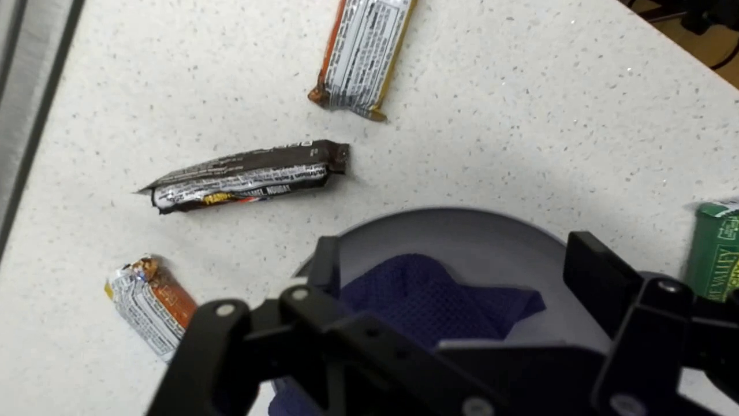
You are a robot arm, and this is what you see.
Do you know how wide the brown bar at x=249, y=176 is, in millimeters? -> Looks like 31 millimeters.
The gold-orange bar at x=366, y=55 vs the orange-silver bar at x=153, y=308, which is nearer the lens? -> It looks like the gold-orange bar is nearer.
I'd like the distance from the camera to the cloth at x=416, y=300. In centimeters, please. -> The depth is 26.8 centimeters.
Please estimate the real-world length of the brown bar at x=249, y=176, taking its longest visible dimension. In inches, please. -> Somewhere around 5.1 inches.
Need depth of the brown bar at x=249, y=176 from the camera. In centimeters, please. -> 26.6 centimeters.
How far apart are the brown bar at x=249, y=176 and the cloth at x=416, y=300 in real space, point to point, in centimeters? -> Best guess: 13.2 centimeters.
